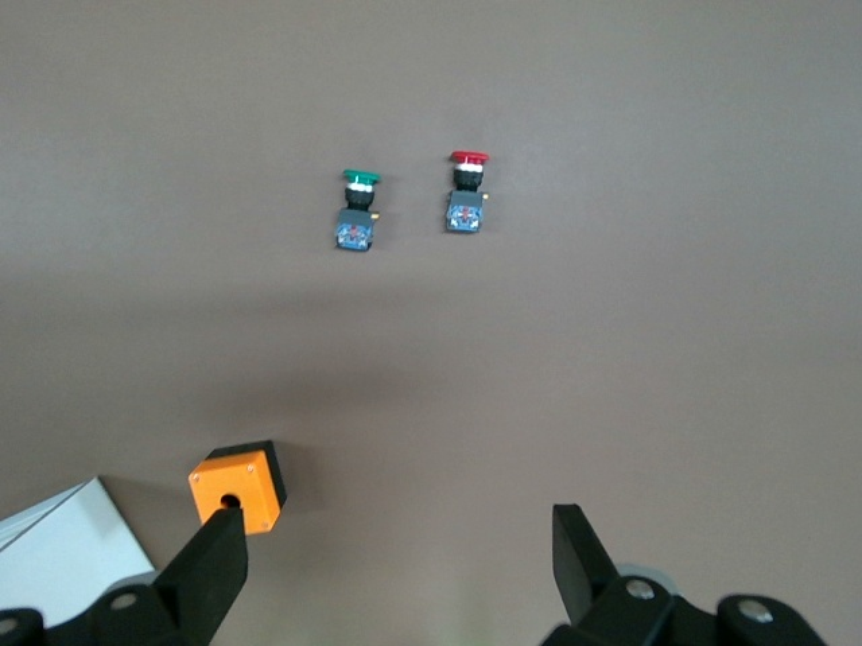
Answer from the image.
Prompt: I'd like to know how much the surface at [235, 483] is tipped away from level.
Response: Around 1 degree.

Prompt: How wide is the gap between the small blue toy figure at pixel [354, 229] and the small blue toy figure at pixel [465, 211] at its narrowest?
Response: Around 6.8 cm.

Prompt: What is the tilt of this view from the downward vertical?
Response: Around 11 degrees.

